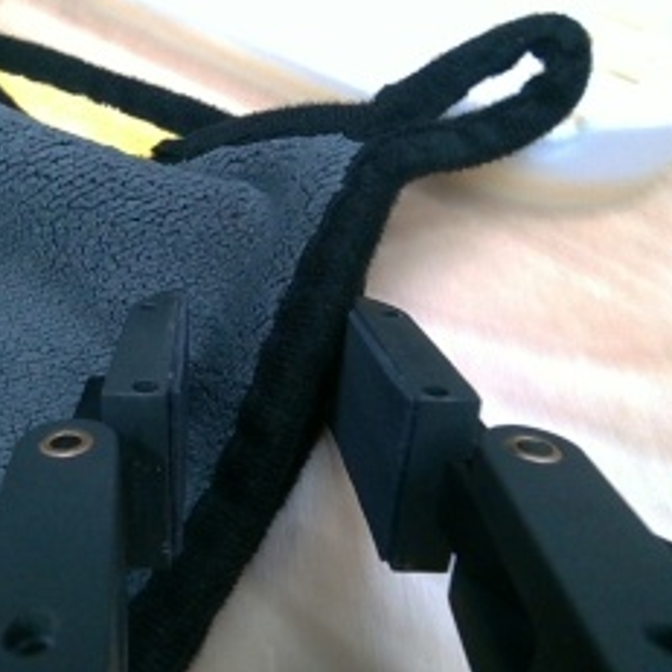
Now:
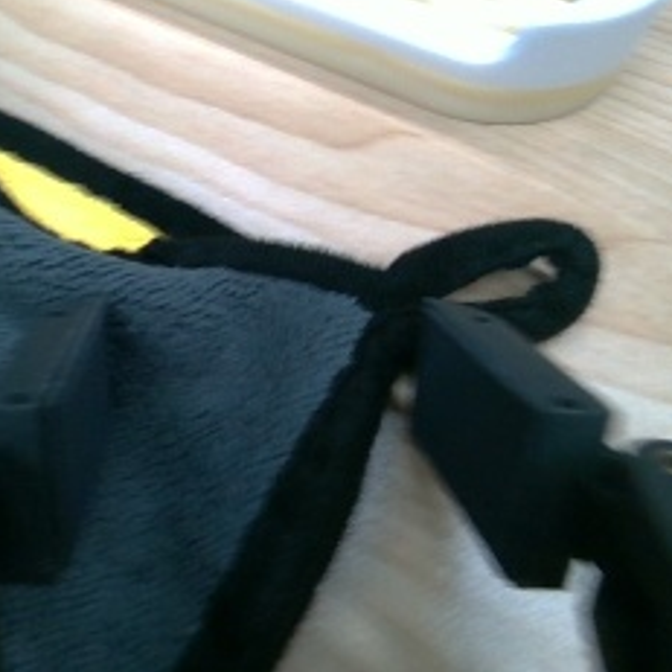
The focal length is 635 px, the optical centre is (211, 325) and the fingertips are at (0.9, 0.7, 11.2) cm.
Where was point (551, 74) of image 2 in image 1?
[611, 169]
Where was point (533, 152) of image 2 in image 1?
[586, 245]
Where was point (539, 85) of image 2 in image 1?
[597, 179]
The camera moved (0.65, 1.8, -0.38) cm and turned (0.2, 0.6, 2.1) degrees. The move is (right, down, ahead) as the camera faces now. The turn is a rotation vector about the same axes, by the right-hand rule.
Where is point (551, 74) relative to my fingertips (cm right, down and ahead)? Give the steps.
Match in image 1: (611, 169)
Lens distortion: small
With the camera's turn undone = (611, 169) rotated by (-0.2, -0.6, -2.1) degrees = (596, 158)
Shift in y = 158 - 74 = 84 px
Pixels from centre = 158 - 325 = -167 px
Depth = (focal length * move down - pixels from centre * move ahead) / shift = (635 * 1.8 - (-167) * (-0.38)) / 84 = (1143 - 63.46) / 84 = 1079.54 / 84 = 12.9 cm
Right of the camera = (x - centre x) * depth / focal length = (551 - 211) * 12.9 / 635 = 6.9 cm
Down from the camera = (y - centre y) * depth / focal length = (74 - 325) * 12.9 / 635 = -5.1 cm
From the fingertips = (right, down, depth) - fingertips = (6.9, -5.1, 12.9) - (0.9, 0.7, 11.2) = (6.0, -5.8, 1.7) cm
Would closing now pinch that exact spot? no
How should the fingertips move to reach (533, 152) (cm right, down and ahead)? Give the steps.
Match in image 1: (586, 245)
Lens distortion: small
With the camera's turn undone = (586, 245) rotated by (-0.2, -0.6, -2.1) degrees = (574, 234)
Shift in y = 234 - 152 = 82 px
Pixels from centre = 234 - 325 = -91 px
Depth = (focal length * move down - pixels from centre * move ahead) / shift = (635 * 1.8 - (-91) * (-0.38)) / 82 = (1143 - 34.58) / 82 = 1108.42 / 82 = 13.5 cm
Right of the camera = (x - centre x) * depth / focal length = (533 - 211) * 13.5 / 635 = 6.8 cm
Down from the camera = (y - centre y) * depth / focal length = (152 - 325) * 13.5 / 635 = -3.7 cm
From the fingertips = (right, down, depth) - fingertips = (6.8, -3.7, 13.5) - (0.9, 0.7, 11.2) = (5.9, -4.4, 2.3) cm
Would closing now pinch that exact spot? no
